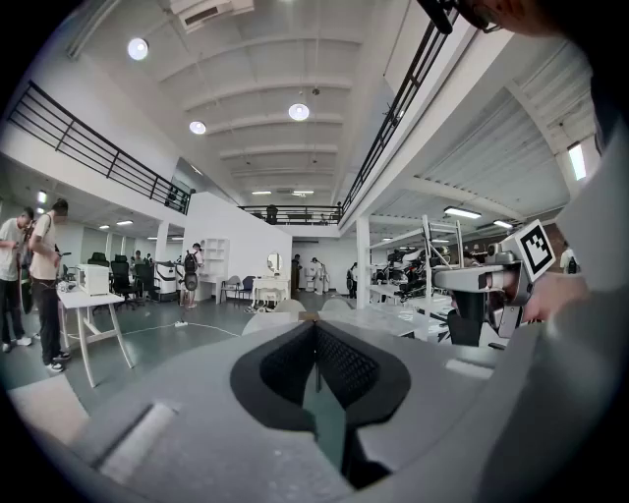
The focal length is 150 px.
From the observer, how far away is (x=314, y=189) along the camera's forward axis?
10.045m

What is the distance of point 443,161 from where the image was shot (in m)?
1.824

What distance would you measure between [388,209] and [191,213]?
23.444 ft

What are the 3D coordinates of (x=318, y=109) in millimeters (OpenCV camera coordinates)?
(157, -5634, 4728)

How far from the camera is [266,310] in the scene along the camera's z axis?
3.599 metres

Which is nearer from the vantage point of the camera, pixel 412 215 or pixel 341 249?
pixel 412 215

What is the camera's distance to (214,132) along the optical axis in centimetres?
487.3

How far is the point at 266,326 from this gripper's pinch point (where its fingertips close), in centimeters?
106.7

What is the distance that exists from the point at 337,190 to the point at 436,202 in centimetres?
570.8

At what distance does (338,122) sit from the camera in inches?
200.73

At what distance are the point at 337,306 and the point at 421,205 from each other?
366.9 centimetres

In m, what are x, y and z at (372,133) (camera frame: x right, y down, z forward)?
(2.248, -4.482, 4.716)

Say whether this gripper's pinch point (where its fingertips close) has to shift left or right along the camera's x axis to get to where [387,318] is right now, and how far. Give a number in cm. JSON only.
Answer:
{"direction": "right", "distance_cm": 66.3}

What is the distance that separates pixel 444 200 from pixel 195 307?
719.7 centimetres

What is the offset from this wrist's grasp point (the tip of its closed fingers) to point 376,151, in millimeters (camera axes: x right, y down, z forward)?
(1471, -2366, 2937)

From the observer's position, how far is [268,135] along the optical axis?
226.44 inches

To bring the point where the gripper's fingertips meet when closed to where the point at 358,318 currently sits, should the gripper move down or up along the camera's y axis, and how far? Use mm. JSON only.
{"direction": "down", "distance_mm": 593}

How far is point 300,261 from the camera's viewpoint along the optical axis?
689.6cm

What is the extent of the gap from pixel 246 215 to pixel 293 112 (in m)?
3.675

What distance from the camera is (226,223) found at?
4.846 m

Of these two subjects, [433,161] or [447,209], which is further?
[447,209]

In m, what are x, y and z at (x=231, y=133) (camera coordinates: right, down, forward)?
(-3.847, -5.315, 5.298)

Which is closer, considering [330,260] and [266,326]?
[266,326]

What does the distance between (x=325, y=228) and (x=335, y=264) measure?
1.774 meters

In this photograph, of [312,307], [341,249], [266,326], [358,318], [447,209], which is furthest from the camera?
[341,249]

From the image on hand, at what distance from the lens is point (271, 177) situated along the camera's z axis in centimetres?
884.1

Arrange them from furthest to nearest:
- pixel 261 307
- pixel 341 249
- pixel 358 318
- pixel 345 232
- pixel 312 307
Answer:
pixel 341 249 > pixel 345 232 > pixel 312 307 > pixel 261 307 > pixel 358 318
